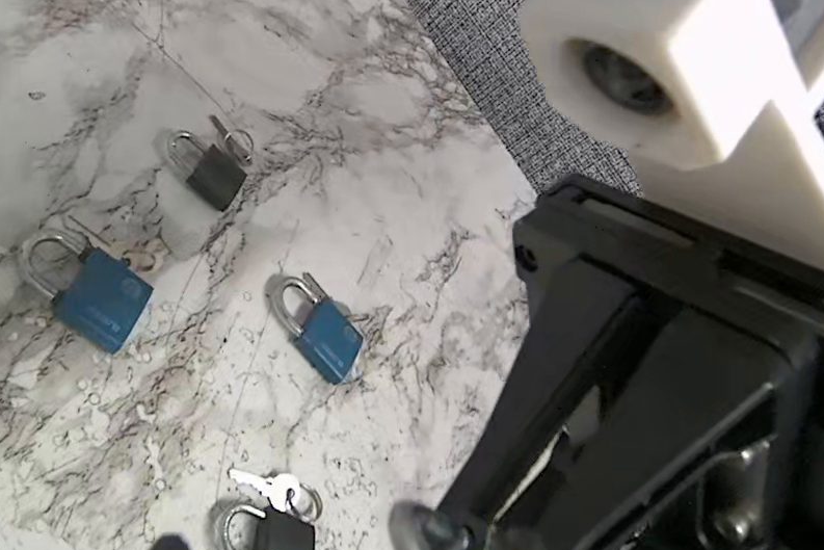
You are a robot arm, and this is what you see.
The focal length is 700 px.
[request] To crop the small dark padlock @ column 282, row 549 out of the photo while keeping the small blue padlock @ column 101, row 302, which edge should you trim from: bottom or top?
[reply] bottom
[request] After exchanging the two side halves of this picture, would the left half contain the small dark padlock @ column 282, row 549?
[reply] no
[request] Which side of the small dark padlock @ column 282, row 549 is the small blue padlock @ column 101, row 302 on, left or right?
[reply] left
